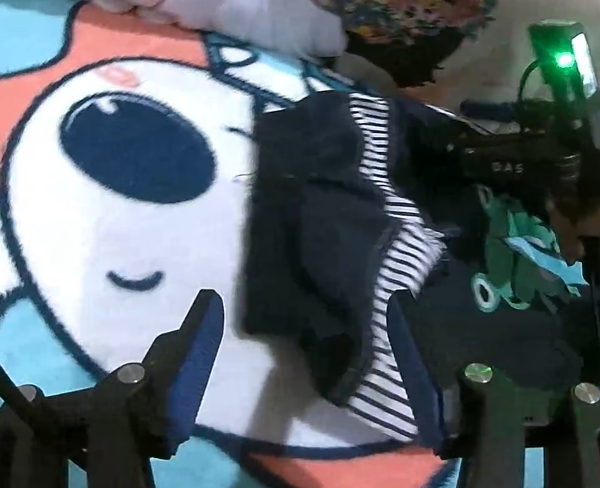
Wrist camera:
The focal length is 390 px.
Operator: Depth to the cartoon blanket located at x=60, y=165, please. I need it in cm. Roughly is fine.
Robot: 18 cm or so.
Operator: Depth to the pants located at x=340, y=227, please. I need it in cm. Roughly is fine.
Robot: 20 cm or so.
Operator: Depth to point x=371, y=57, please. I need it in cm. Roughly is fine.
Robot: 33 cm or so.
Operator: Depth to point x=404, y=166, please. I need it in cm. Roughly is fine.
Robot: 28 cm or so.
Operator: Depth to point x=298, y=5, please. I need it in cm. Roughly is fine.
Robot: 29 cm or so.
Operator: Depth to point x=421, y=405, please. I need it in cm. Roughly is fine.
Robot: 8 cm or so.
